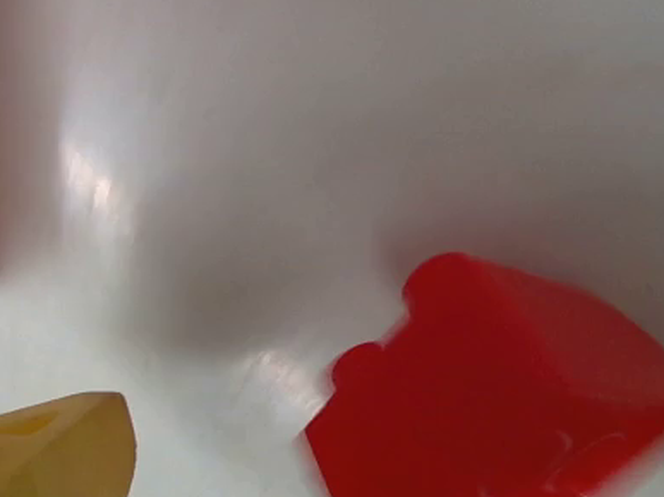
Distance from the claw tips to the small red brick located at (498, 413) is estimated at 2.4 cm.
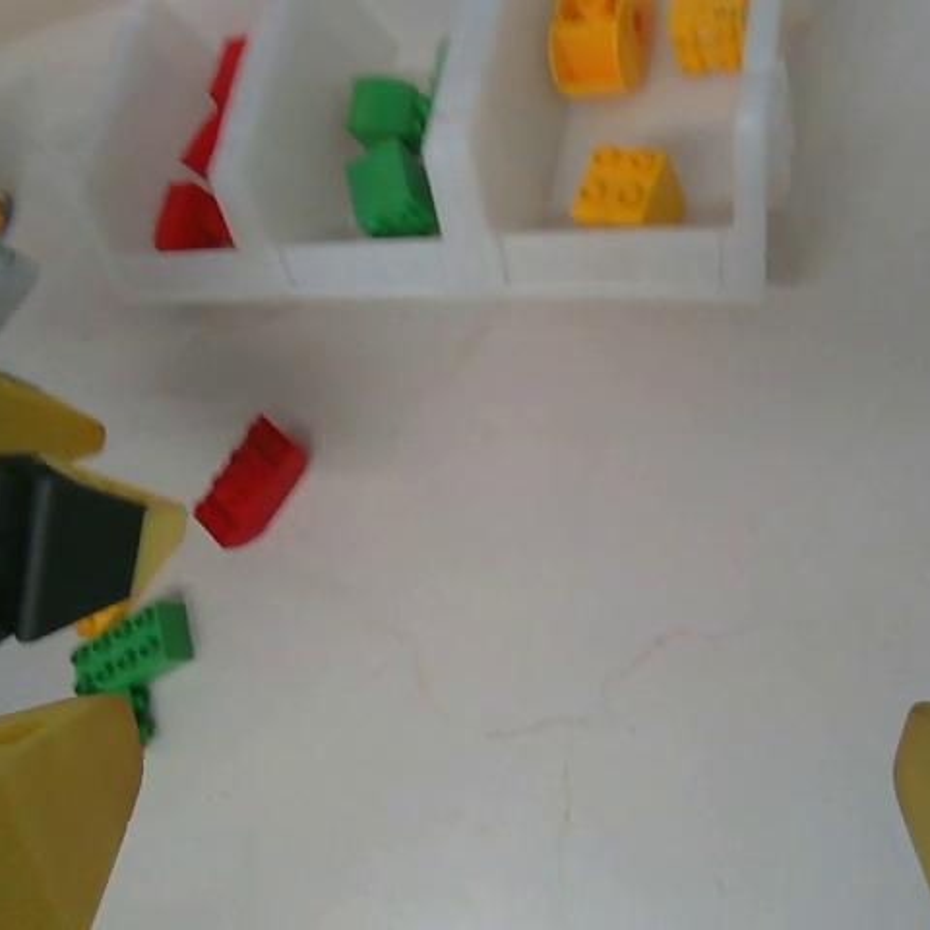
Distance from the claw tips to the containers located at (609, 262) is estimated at 23.9 cm.
